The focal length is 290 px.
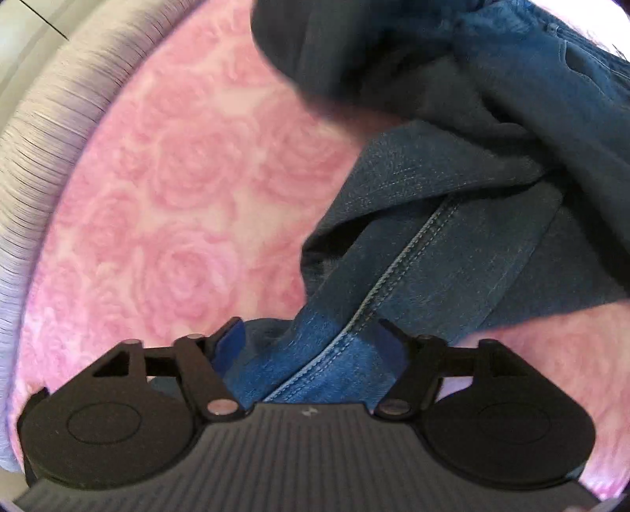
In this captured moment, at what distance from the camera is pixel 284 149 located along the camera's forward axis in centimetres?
24.0

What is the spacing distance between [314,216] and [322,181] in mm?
29

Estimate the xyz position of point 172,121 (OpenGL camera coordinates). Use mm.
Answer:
(-179, 178, -306)

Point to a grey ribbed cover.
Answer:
[43, 130]

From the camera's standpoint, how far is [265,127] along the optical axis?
253mm

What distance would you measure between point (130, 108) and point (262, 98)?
269mm

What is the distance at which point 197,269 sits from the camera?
24.1 centimetres

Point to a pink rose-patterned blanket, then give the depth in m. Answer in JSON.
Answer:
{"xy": [189, 173], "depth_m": 0.273}

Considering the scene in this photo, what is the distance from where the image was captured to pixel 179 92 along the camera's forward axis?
31.8 cm

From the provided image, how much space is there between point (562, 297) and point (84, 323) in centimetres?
49.2

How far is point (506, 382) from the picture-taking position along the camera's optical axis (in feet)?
0.201

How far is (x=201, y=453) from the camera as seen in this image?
0.146 ft

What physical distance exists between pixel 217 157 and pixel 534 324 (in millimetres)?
302

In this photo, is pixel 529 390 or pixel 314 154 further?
pixel 314 154

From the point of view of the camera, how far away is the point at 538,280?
15.4 cm

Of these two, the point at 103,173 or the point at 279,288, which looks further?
the point at 103,173

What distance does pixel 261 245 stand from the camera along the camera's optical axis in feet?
0.744

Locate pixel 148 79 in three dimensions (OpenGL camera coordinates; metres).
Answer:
(-0.277, 0.307, -0.359)
